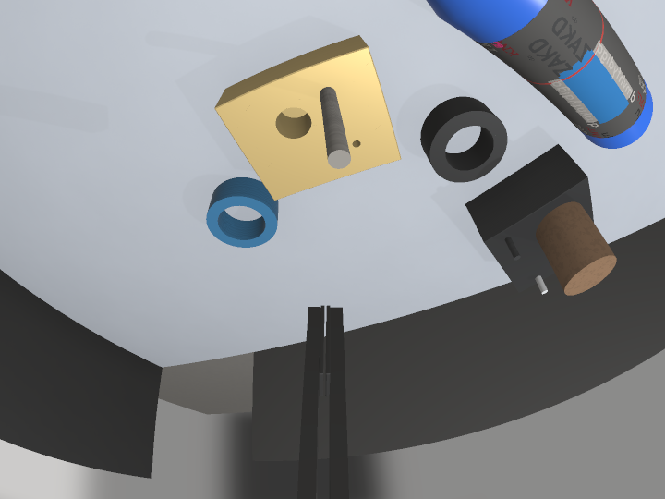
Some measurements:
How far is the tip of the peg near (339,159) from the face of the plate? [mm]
55

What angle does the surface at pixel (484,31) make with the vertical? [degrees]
32

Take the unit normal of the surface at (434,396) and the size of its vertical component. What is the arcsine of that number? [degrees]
0

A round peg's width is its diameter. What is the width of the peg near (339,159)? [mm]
7

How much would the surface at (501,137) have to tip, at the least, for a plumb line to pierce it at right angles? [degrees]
0

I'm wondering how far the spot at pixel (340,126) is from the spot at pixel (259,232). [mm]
124

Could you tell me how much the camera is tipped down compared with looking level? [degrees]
40

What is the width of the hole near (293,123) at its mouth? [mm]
17

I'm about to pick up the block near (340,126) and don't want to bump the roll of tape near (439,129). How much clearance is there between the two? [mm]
19

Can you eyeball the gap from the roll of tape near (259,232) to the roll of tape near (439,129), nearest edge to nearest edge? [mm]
101

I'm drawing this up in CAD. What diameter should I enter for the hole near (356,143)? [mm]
4

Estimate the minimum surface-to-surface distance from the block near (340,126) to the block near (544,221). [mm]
89

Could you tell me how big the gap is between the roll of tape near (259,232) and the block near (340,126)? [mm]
11

